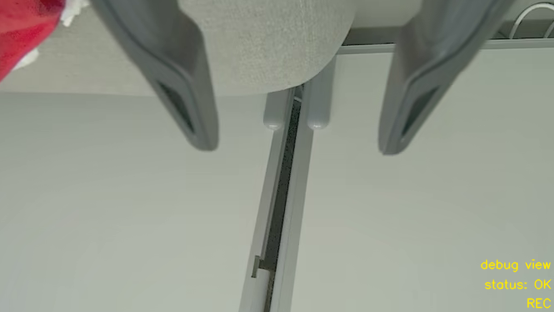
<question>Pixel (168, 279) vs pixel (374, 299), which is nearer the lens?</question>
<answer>Pixel (374, 299)</answer>
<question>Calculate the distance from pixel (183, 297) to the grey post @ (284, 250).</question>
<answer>About 17.3 cm</answer>
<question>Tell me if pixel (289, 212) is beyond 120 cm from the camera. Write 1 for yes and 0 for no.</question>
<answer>0</answer>
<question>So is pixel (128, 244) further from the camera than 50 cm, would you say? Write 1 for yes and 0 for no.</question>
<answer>1</answer>
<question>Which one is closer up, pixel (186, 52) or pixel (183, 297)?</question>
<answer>Pixel (186, 52)</answer>
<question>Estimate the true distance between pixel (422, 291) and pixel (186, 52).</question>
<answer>About 56.5 cm</answer>
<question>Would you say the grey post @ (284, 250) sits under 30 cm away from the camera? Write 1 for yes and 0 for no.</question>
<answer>0</answer>
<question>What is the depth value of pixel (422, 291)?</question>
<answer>About 55.7 cm</answer>
